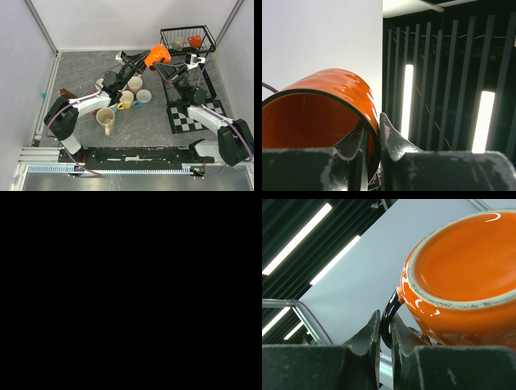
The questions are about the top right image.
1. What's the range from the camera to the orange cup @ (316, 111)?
177 millimetres
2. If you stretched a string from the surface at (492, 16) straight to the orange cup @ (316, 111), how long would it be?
1697 millimetres
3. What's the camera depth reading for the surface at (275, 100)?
115 millimetres
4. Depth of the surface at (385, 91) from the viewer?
2555 millimetres
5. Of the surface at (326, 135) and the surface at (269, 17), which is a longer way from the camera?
The surface at (269, 17)
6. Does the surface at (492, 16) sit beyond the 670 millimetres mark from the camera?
Yes
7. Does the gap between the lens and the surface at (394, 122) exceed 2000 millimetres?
Yes
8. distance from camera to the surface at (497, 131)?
1557 millimetres
